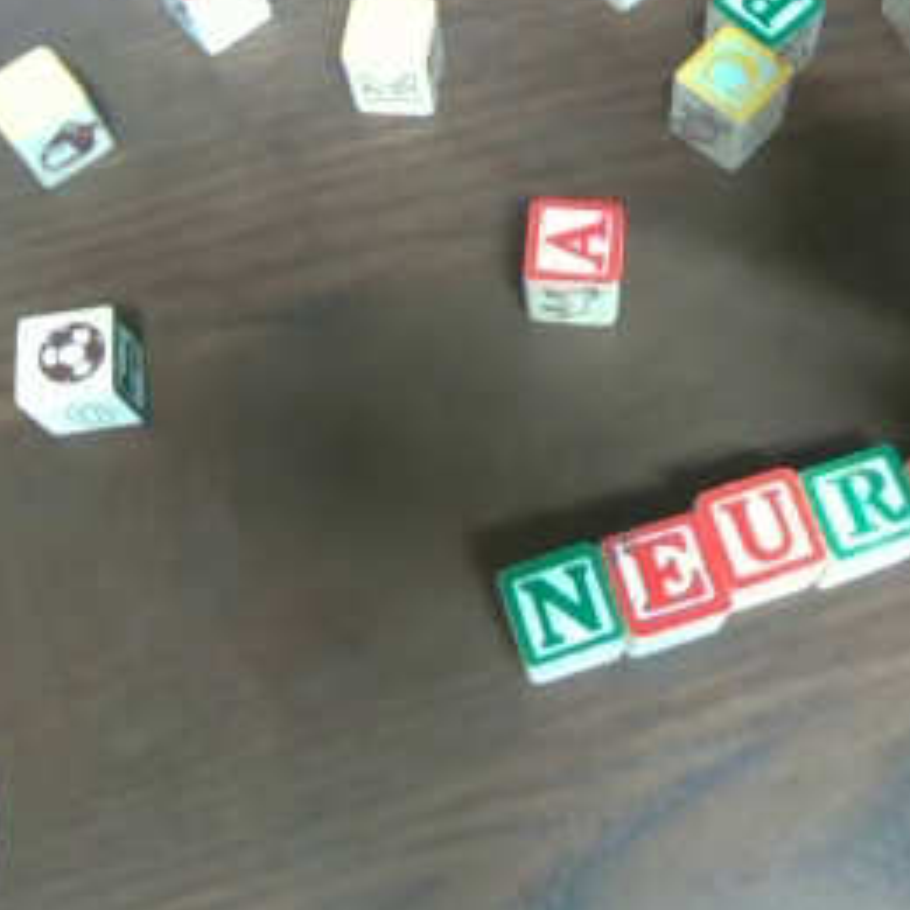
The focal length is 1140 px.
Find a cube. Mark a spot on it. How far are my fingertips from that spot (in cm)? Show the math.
Where the fingertips would meet: at (515, 783), depth ≈ 9.5 cm
Cube: at (78, 358), depth ≈ 34.9 cm
Forward = object depth - fingertip depth = 34.9 - 9.5 = 25.4 cm
Right of the fingertips ≈ -13.7 cm
Down from the fingertips ≈ -4.0 cm
Straight-line distance = √(forward² + right² + down²) = √(25.4² + (-13.7)² + (-4.0)²) = 29.1 cm
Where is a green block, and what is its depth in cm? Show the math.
Location: (561, 607)
Opposite edges: (546, 558), (580, 669)
Apparent size = √((580 - 546)² + (669 - 558)²) = 116 px
Real size ≈ 3.1 cm
Depth = focal length × real size / apparent size = 1140 × 3.1 / 116 = 30.5 cm
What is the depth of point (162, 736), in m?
0.334
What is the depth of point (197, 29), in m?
0.423
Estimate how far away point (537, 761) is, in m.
0.327
